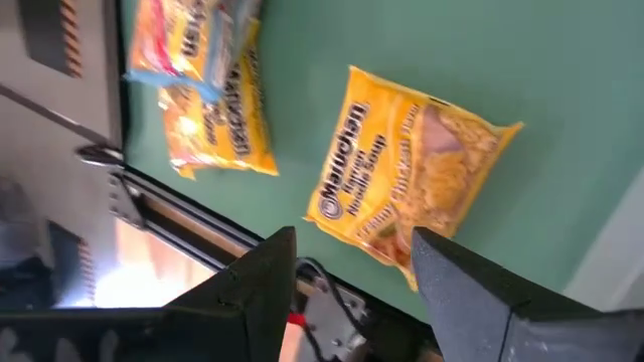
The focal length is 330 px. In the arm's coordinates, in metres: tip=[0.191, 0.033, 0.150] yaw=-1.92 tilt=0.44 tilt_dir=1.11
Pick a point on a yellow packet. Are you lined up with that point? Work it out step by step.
Yellow packet: pixel (407, 176)
Spot straight below the gripper: (422, 160)
Offset right in the picture: about -0.010 m
Offset up in the picture: about -0.012 m
Picture right, in the arm's axes = (cos(yaw), sin(yaw)) = (cos(-1.92), sin(-1.92)) = (-0.342, -0.940)
Picture up, in the arm's axes = (-sin(yaw), cos(yaw)) = (0.940, -0.342)
Move = offset right * picture right + offset up * picture up = -0.010 * (-0.342, -0.940) + (-0.012) * (0.940, -0.342) = (-0.008, 0.014) m
Target = tip + move = (0.191, 0.033) + (-0.008, 0.014) = (0.183, 0.047) m
Distance to move = sqrt((-0.008)^2 + 0.014^2) = 0.016 m
Lined up (within 0.02 m)? 0.016 < 0.02, so yes
